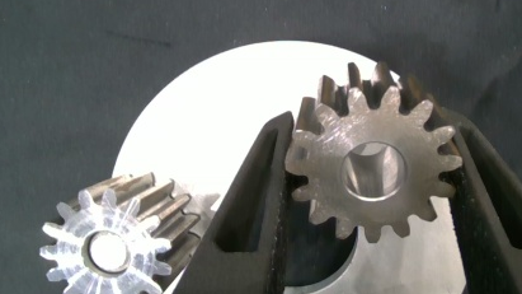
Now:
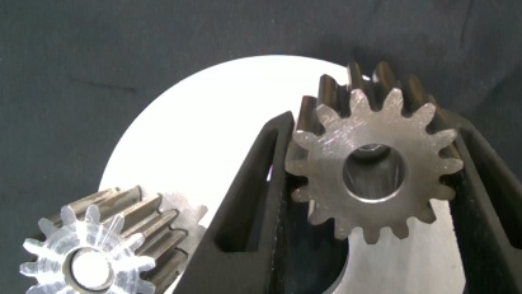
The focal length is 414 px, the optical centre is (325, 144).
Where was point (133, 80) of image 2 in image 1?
[169, 35]
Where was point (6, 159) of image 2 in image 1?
[39, 110]
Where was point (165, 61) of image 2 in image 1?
[201, 17]
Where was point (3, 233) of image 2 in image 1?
[34, 183]
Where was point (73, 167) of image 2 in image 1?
[105, 120]
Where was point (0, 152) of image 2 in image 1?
[33, 102]
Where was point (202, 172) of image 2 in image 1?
[237, 126]
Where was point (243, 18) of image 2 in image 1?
out of view
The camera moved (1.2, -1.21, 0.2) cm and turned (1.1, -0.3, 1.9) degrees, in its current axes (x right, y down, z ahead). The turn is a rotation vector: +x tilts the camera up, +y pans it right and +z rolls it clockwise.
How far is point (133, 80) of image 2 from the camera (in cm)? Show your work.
Match in image 1: (169, 35)
Lens distortion: small
Without the rotation = (169, 35) rotated by (-1.1, 0.3, -1.9) degrees = (169, 49)
Parallax in x = 169 - 133 = 36 px
Pixels from centre = 169 - 325 = -156 px
Depth = (focal length * move right - pixels from centre * move ahead) / parallax = (414 * 1.2 - (-156) * 0.2) / 36 = (496.8 - (-31.2)) / 36 = 528 / 36 = 14.7 cm
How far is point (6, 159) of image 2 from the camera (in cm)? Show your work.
Match in image 1: (39, 110)
Lens distortion: small
Without the rotation = (39, 110) rotated by (-1.1, 0.3, -1.9) degrees = (42, 128)
Parallax in x = 42 - 6 = 36 px
Pixels from centre = 42 - 325 = -283 px
Depth = (focal length * move right - pixels from centre * move ahead) / parallax = (414 * 1.2 - (-283) * 0.2) / 36 = (496.8 - (-56.6)) / 36 = 553.4 / 36 = 15.4 cm
